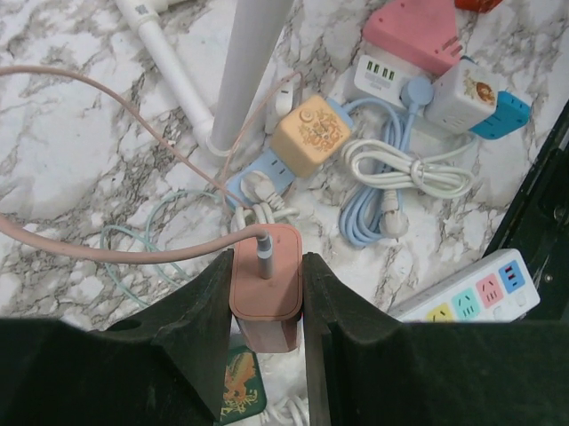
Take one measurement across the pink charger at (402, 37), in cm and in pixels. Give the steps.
Real span ≈ 13.1 cm
Edge pixels: (364, 37), (458, 37)
Span in pixels = 458 - 364 = 94 px
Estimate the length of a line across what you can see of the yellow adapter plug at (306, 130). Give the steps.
Real span ≈ 5.6 cm
Edge pixels: (290, 113), (331, 155)
Span in pixels = sqrt((331 - 290)^2 + (155 - 113)^2) = 59 px
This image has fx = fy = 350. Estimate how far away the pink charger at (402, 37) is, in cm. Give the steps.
Depth = focal length * real span / span in pixels = 350 * 13.1 / 94 = 48.8 cm
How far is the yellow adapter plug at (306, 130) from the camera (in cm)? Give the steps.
Depth = focal length * real span / span in pixels = 350 * 5.6 / 59 = 33.2 cm
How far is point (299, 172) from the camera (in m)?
0.369
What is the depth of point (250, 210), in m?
0.337
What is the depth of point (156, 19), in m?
0.378
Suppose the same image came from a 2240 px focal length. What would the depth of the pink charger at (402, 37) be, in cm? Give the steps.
Depth = focal length * real span / span in pixels = 2240 * 13.1 / 94 = 312.2 cm
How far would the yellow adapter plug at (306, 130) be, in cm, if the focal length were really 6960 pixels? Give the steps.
Depth = focal length * real span / span in pixels = 6960 * 5.6 / 59 = 660.6 cm
